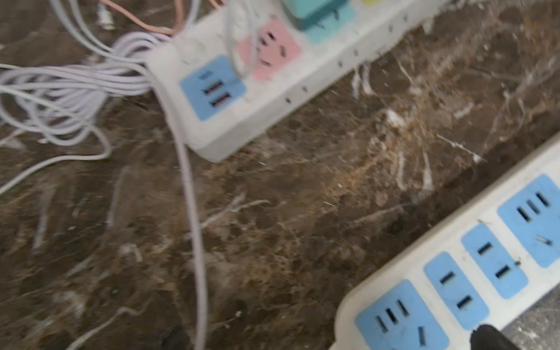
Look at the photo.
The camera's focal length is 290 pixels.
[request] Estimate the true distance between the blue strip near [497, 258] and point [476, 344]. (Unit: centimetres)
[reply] Around 6.5 centimetres, point to point.
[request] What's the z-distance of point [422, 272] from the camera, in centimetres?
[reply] It's 13.5 centimetres away.
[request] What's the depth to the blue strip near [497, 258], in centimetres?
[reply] Maybe 12.7 centimetres.
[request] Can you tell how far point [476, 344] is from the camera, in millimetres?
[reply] 82 millimetres from the camera.
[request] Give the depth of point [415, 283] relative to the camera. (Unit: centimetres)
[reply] 13.5 centimetres or so.
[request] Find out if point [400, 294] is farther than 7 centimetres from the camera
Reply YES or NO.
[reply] YES
